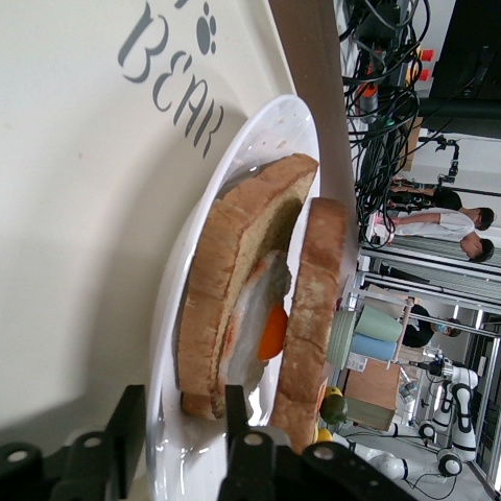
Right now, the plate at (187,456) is 0.049 metres from the gripper tips.
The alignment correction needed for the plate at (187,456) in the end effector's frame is 0.001 metres to the left and 0.039 metres down.
